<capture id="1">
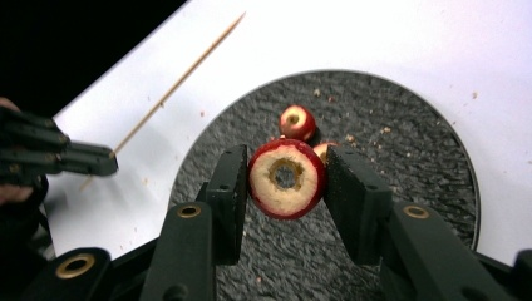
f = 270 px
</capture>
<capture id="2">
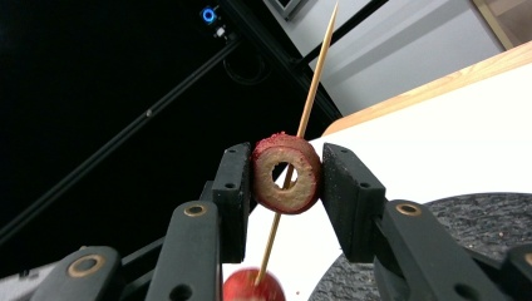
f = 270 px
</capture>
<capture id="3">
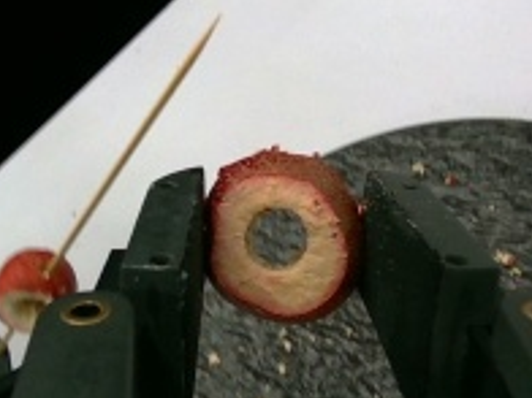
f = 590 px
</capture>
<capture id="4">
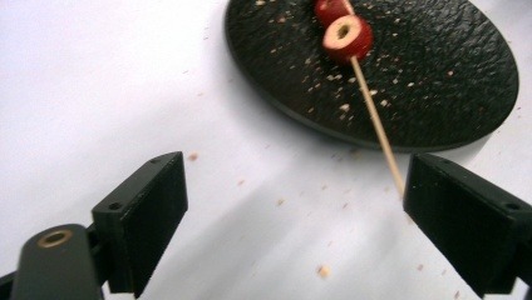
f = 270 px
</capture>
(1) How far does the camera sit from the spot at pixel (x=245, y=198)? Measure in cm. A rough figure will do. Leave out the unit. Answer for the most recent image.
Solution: 15
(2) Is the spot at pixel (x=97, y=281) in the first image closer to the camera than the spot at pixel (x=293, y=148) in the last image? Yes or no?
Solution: yes
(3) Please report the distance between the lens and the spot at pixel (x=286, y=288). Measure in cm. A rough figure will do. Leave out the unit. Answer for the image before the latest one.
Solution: 9
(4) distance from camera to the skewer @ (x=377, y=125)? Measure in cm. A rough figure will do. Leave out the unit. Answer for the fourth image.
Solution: 16
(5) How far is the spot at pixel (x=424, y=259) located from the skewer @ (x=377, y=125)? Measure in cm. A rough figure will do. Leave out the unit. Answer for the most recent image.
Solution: 7
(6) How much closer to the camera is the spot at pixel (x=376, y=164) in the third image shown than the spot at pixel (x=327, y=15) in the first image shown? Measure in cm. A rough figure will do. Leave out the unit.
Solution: 6
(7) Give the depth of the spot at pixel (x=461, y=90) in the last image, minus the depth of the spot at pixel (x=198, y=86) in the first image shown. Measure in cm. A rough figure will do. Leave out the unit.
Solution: -15
